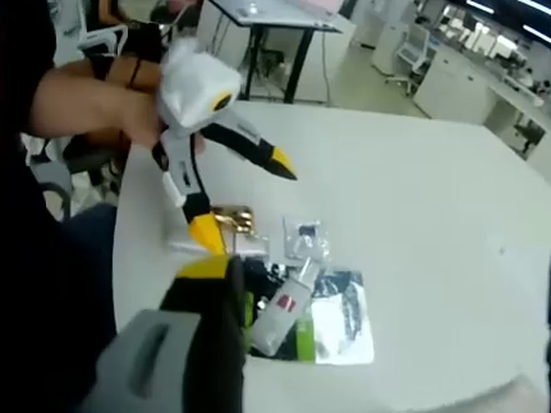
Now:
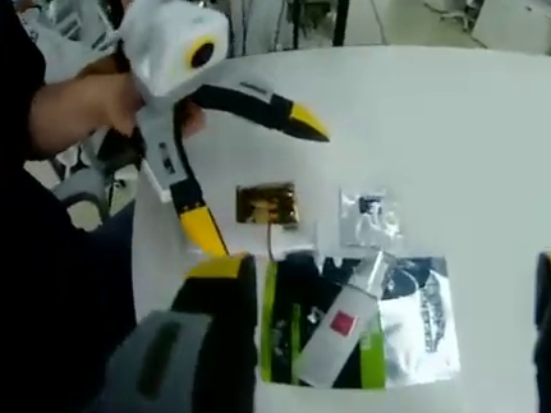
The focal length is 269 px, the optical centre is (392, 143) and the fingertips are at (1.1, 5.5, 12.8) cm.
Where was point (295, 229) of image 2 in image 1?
[254, 239]
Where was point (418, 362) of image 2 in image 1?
[341, 346]
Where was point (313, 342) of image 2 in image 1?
[261, 320]
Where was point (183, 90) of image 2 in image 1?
[201, 124]
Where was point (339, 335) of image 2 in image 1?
[283, 311]
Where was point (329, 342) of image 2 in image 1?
[275, 320]
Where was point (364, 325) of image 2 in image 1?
[300, 311]
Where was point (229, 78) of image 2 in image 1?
[229, 120]
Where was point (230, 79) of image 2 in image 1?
[230, 121]
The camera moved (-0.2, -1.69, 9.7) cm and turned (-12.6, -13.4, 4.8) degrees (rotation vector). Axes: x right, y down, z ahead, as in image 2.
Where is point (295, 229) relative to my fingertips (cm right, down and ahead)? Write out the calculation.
Match in image 1: (254, 239)
Lens distortion: too large to triangulate
Estimated depth ≈ 20.5 cm
Right of the camera ≈ -8.1 cm
Down from the camera ≈ 7.2 cm
Offset = (right, down, depth) − fingertips = (-8.1, 7.2, 20.5) − (1.1, 5.5, 12.8) = (-9.2, 1.7, 7.7) cm
If I closed now, would that point be between the fingertips? no
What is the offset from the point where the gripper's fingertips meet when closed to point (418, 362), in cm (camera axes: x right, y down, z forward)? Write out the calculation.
Match in image 1: (341, 346)
Lens distortion: noticeable, but triangulation still works here
Without the rotation = (341, 346) rotated by (12.6, 13.4, -4.8) degrees = (420, 264)
Disparity in y = 264 − 362 = -98 px
Pixels from centre = 264 − 143 = 121 px
Depth = (focal length × move down − pixels from centre × move ahead) / disparity = (269 × (-1.69) − 121 × 9.7) / (-98) = (-454.61 − 1173.7) / (-98) = -1628.31 / (-98) = 16.6 cm
Right of the camera ≈ 2.1 cm
Down from the camera ≈ 18.1 cm
Offset = (right, down, depth) − fingertips = (2.1, 18.1, 16.6) − (1.1, 5.5, 12.8) = (1.0, 12.6, 3.8) cm
If I closed now, would that point be between the fingertips? no
